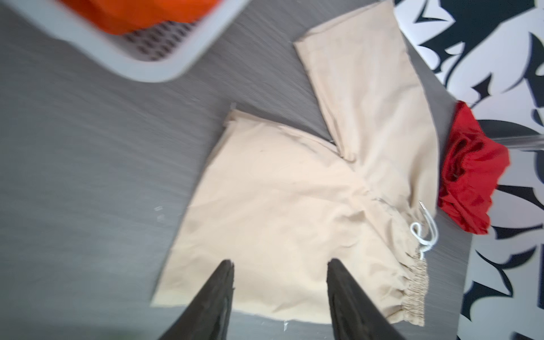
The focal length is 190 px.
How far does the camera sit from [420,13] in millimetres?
452

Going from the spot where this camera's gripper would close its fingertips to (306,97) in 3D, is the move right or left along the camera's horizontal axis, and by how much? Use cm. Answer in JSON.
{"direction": "right", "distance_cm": 5.2}

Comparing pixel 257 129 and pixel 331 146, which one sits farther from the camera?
pixel 331 146

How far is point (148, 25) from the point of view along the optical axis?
19.5 centimetres

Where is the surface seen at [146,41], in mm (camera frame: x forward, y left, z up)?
(226, 157, 136)

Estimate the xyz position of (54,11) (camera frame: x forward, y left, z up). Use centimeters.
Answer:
(12.3, 14.4, 9.2)

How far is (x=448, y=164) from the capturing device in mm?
525

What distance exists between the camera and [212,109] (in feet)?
0.864

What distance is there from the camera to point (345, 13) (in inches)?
14.70

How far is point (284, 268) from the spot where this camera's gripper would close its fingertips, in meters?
0.245

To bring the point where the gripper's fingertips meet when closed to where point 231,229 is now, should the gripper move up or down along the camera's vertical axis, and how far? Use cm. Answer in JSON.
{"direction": "down", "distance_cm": 3.8}

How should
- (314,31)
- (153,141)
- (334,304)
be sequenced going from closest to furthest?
(334,304) → (153,141) → (314,31)

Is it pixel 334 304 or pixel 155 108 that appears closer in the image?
pixel 334 304

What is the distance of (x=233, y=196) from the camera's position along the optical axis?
0.276 metres

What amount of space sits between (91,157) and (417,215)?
636 mm

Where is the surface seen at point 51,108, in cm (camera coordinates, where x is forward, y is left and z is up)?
(19.5, 23.2, 5.2)

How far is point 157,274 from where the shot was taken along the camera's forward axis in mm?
235

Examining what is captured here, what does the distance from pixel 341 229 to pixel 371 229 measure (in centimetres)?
8.5

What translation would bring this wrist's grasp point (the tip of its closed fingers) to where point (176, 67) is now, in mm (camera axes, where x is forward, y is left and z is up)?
(57, 80, 123)

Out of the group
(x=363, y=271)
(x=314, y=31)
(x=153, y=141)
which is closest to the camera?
(x=153, y=141)

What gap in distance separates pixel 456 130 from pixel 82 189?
2.702 feet

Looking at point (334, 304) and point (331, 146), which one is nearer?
point (334, 304)

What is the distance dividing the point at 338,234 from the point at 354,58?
0.327m

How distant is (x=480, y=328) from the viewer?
59.9 cm

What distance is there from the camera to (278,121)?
308 millimetres

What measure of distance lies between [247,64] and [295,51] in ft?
0.302

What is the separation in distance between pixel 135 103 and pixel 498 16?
2.329ft
